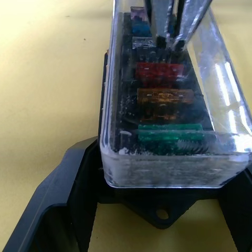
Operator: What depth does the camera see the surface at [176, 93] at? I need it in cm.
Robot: 7.1 cm from the camera.
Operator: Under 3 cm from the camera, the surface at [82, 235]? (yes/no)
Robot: no
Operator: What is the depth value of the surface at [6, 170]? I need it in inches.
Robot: Depth: 4.1 in.
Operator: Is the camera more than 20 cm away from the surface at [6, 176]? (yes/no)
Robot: no
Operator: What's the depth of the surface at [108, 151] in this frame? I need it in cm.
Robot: About 6.4 cm.
